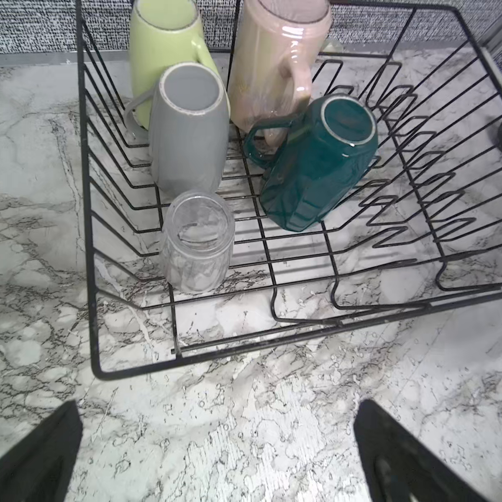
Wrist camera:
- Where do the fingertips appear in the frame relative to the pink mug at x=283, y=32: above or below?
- The fingertips appear below the pink mug at x=283, y=32 in the frame.
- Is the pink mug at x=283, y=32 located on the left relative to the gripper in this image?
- No.
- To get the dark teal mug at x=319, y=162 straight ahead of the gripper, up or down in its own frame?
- It's up in the gripper's frame.
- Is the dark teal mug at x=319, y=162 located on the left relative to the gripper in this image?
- No.
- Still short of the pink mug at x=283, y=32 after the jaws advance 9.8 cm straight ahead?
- Yes.
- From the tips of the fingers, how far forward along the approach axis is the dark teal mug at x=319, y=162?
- Something like 175 mm.
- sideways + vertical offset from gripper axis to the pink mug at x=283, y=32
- Shift 61 mm to the right and 140 mm up.
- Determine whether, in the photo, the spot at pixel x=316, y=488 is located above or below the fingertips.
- The spot at pixel x=316, y=488 appears below the fingertips in the photo.
